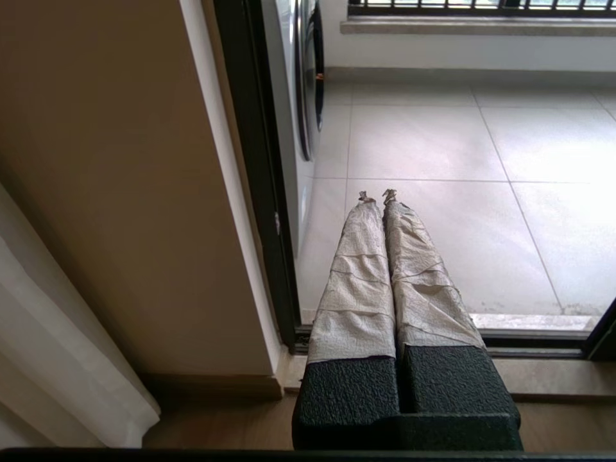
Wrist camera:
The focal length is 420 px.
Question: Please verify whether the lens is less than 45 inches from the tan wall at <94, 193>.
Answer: Yes

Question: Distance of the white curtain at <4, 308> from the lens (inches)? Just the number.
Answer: 34.5

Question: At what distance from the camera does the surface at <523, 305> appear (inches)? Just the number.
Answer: 50.1

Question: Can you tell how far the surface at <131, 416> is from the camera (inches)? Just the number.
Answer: 43.7

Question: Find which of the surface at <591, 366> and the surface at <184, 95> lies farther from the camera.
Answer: surface at <591, 366>

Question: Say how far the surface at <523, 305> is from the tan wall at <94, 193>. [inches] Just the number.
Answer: 48.0

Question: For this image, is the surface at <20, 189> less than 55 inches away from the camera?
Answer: Yes

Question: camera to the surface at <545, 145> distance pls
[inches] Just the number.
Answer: 71.0

